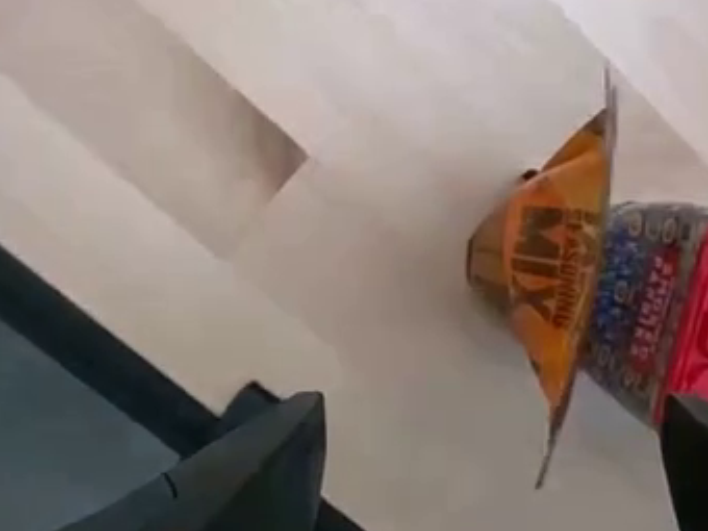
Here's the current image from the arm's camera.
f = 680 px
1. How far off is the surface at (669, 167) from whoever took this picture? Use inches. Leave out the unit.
9.2
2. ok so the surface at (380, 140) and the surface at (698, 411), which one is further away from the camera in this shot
surface at (380, 140)
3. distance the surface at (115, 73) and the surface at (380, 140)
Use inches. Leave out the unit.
3.5
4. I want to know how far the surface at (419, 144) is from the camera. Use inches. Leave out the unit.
9.2
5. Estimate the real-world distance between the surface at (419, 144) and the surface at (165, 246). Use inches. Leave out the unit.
3.7
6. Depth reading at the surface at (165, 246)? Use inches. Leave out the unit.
9.4
